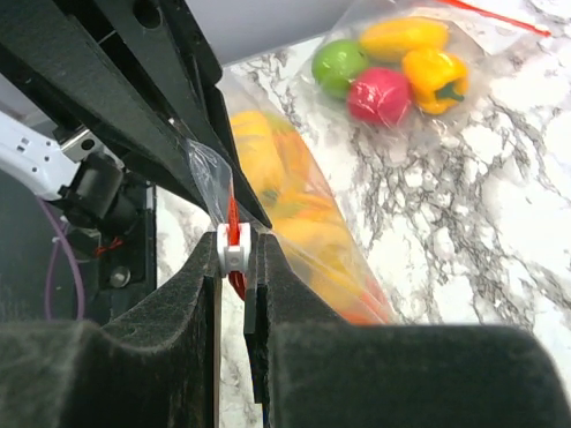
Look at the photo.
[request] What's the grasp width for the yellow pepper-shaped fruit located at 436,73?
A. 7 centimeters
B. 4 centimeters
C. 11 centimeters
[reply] A
